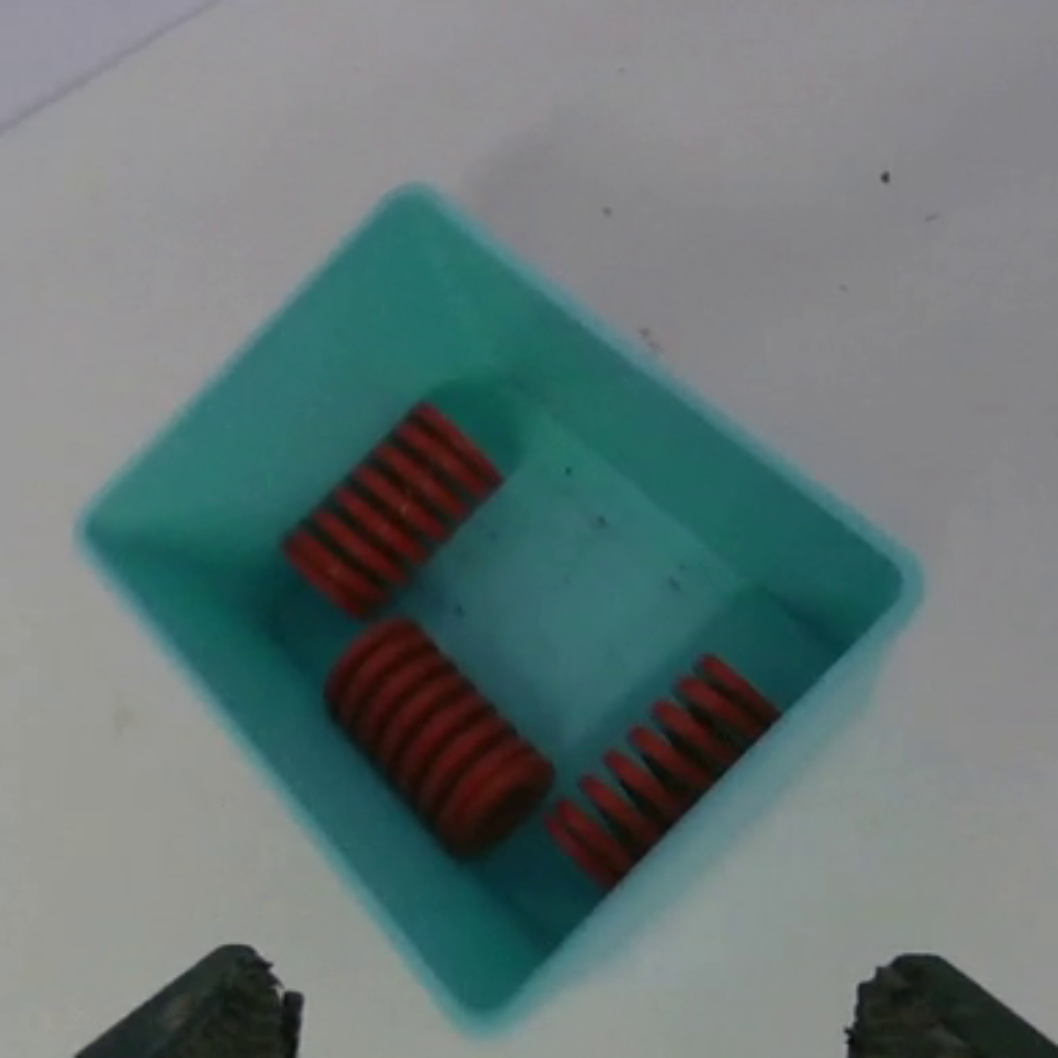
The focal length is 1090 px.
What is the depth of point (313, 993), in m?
0.261
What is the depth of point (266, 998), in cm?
9.0
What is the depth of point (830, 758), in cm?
24.4
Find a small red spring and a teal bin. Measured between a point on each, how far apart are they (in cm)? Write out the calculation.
Small red spring: pixel (374, 531), depth ≈ 26.7 cm
Teal bin: pixel (645, 540), depth ≈ 27.0 cm
Difference in the image plane ≈ 6.7 cm
Depth difference = 27.0 - 26.7 = 0.3 cm
Total distance = √(difference in the image plane² + depth difference²) = √(6.7² + 0.3²) = 6.7 cm
